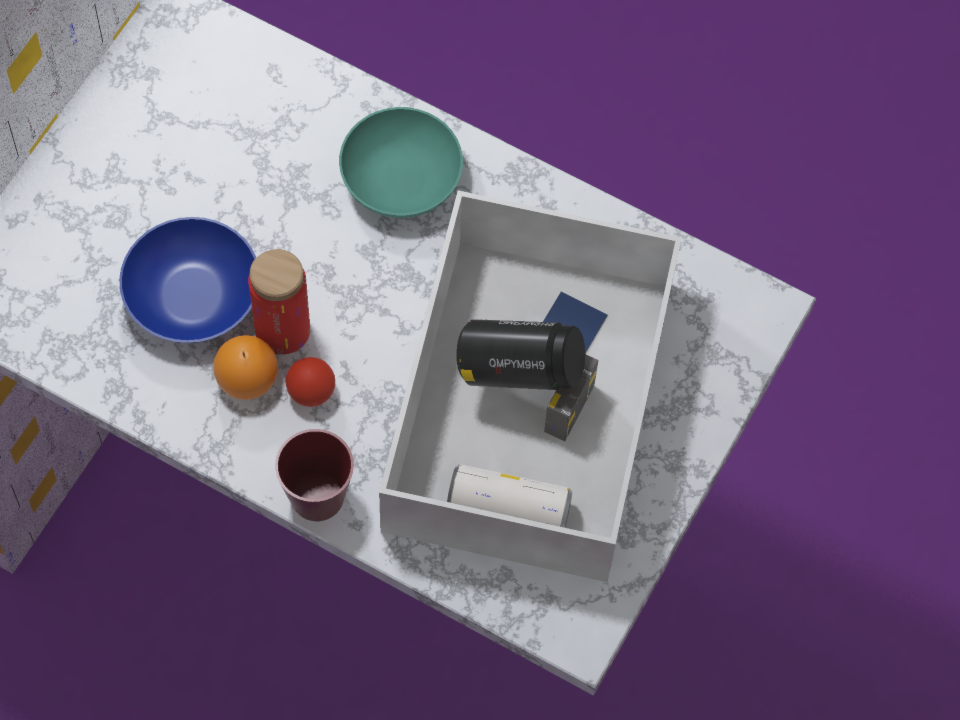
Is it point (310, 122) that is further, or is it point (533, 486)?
point (310, 122)

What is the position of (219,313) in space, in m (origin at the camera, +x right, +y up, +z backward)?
(-0.303, 0.054, -2.921)

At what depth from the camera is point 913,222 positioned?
396.6 centimetres

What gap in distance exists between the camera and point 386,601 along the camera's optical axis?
12.078 feet

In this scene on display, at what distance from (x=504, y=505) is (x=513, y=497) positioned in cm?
1.3

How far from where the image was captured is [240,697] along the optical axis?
11.861 feet

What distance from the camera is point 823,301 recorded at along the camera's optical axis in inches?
153.69

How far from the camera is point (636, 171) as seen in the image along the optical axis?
3992mm

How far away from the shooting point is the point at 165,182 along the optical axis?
2997 mm

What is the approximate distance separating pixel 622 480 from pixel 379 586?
36.18 inches

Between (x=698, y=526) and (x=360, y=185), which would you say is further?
(x=698, y=526)

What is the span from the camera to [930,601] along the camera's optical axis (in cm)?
370.2

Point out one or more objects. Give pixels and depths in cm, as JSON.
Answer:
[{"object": "cup", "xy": [315, 472], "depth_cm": 284.1}, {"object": "can", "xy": [510, 495], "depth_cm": 278.0}]

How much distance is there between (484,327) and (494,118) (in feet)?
4.176

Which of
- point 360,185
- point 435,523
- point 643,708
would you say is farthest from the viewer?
point 643,708

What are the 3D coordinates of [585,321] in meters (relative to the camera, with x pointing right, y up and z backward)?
(0.123, 0.045, -2.928)

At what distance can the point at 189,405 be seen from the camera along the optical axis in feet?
9.439

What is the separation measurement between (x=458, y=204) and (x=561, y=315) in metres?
0.187
